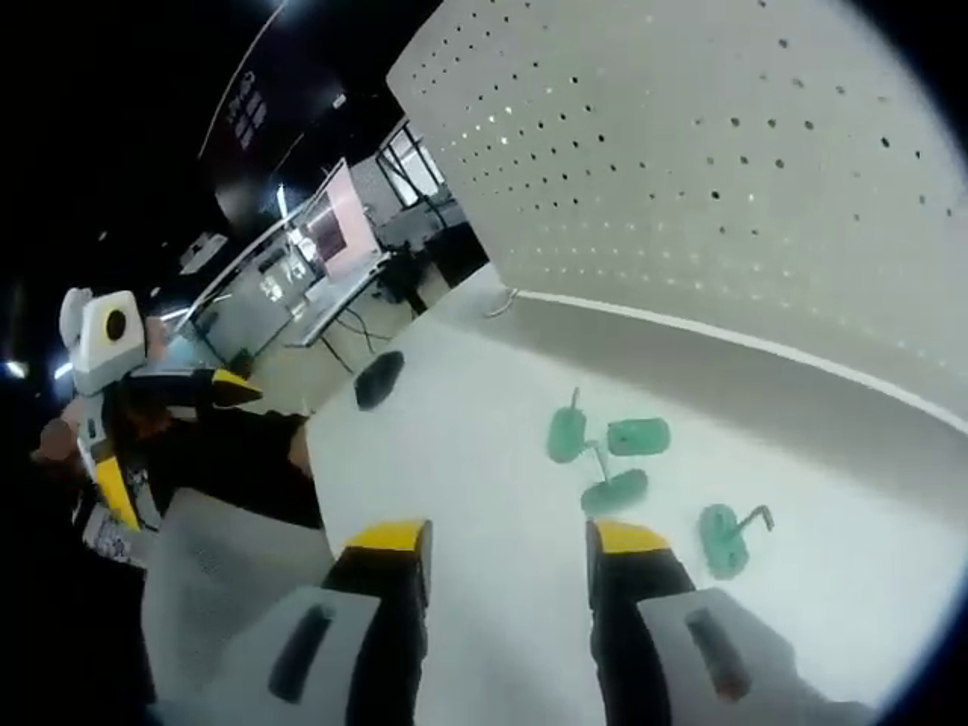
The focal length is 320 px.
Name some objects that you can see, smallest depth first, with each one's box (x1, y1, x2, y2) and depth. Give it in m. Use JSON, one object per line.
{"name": "green hook", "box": [699, 504, 774, 579], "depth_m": 0.122}
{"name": "green hook", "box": [546, 387, 587, 463], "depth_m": 0.236}
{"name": "black computer mouse", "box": [354, 351, 404, 411], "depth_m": 0.421}

